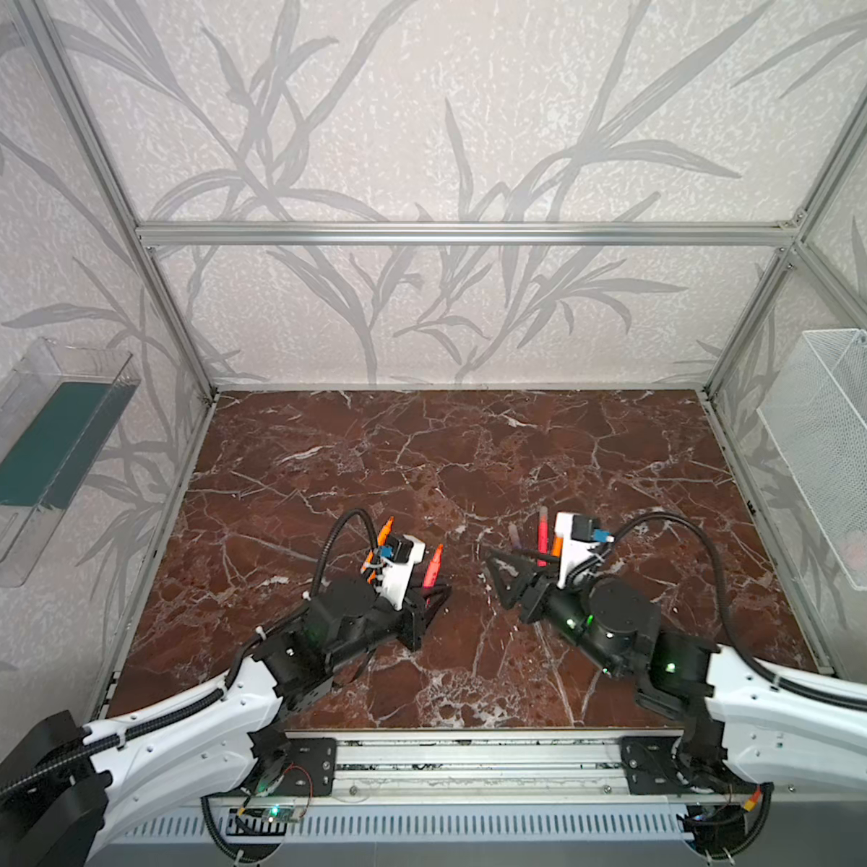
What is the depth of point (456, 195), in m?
0.938
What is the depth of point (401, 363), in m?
1.230
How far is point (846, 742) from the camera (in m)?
0.489
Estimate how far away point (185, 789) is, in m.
0.556
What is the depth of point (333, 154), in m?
0.880
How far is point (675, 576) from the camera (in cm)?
94.5
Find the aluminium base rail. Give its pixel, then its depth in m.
(650, 771), 0.745 m
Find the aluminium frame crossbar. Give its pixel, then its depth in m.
(391, 234), 0.975 m
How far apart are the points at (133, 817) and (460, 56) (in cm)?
100.8
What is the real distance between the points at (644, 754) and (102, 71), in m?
1.263
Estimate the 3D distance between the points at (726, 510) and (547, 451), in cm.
36.1
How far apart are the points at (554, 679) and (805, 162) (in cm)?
94.7
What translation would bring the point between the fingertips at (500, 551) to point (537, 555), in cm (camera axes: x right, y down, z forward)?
5.1, 0.5, 0.0
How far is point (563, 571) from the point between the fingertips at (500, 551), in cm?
10.8
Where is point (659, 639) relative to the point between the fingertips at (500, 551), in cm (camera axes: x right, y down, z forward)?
16.6, 7.2, -12.7
